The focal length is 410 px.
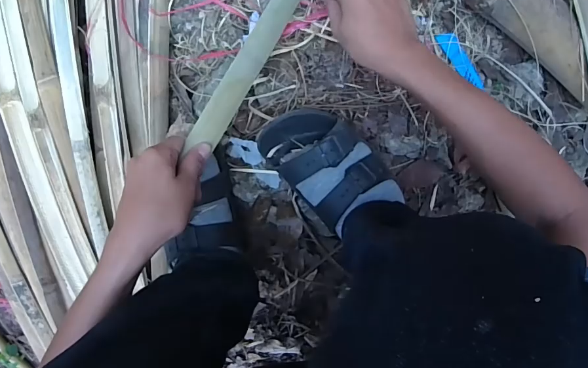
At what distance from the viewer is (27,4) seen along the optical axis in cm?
38.5

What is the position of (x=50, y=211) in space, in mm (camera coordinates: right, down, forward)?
(-326, 48, 477)

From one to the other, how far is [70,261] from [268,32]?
411mm

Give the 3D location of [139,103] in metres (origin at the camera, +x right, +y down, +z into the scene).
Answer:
(-0.194, -0.099, 0.475)

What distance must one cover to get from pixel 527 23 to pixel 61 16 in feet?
1.835

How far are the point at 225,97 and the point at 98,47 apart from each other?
0.187 m

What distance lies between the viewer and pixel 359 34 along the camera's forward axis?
37.1 cm

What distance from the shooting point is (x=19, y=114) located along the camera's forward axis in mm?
425

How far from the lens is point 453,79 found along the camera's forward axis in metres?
0.347

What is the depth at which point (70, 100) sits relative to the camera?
438mm

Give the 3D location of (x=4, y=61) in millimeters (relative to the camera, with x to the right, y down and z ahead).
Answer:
(-365, -146, 399)

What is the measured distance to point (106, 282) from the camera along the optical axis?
312mm

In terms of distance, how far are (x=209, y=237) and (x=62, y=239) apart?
217mm

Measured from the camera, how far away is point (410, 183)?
533 millimetres

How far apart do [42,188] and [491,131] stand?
533 mm

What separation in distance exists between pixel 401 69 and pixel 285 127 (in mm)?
161

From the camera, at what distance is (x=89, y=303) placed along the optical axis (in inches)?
12.35

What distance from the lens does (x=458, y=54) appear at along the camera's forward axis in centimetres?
46.8
